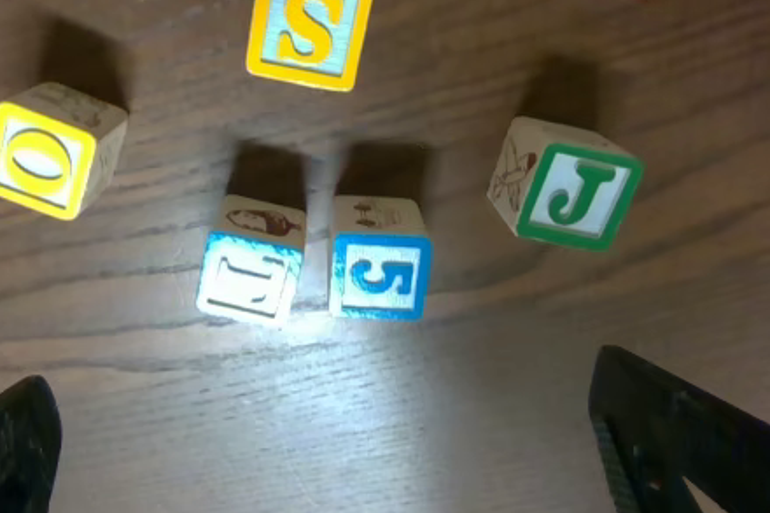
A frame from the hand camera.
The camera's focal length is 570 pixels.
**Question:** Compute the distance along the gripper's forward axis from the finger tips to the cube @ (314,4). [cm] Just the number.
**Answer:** 8.3

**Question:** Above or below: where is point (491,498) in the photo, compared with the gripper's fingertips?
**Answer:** below

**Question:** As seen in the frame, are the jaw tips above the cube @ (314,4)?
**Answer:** no

